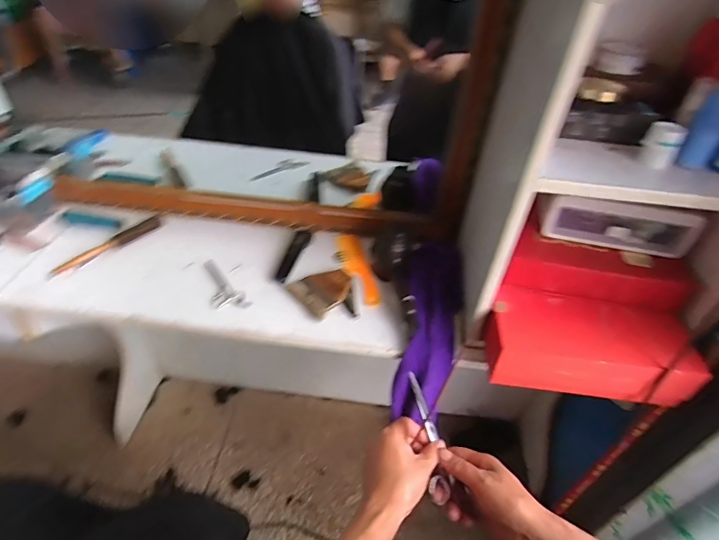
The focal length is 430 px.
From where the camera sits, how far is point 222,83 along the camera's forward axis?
1.753 meters

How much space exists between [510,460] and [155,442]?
1.151 m

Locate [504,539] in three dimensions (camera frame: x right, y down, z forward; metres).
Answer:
(0.142, 0.263, 0.419)

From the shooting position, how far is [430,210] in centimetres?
103.1

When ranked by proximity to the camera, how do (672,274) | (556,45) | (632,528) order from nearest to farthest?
(556,45) < (672,274) < (632,528)

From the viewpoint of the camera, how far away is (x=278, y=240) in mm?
975

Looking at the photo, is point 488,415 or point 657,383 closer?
point 657,383

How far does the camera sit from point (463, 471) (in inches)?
17.44

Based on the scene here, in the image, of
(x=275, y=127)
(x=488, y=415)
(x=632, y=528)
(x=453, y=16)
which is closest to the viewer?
(x=632, y=528)

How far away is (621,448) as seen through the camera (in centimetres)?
88.9

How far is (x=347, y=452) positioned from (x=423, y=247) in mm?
844

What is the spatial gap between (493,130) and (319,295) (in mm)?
467

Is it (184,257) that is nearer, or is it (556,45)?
(556,45)

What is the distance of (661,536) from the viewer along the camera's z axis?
0.860m

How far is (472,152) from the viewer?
0.883m

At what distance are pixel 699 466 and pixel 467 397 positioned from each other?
2.798 ft

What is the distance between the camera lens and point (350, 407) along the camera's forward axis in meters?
1.527

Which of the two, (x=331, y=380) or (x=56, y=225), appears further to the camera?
(x=331, y=380)

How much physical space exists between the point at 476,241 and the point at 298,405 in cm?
90.7

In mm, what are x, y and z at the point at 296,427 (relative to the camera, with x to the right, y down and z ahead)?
(-211, 531, 1447)

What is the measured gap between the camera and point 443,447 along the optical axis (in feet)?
1.548

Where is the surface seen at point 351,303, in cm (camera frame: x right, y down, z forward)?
(-1.7, 6.9, 89.7)

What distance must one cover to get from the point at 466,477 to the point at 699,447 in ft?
1.987
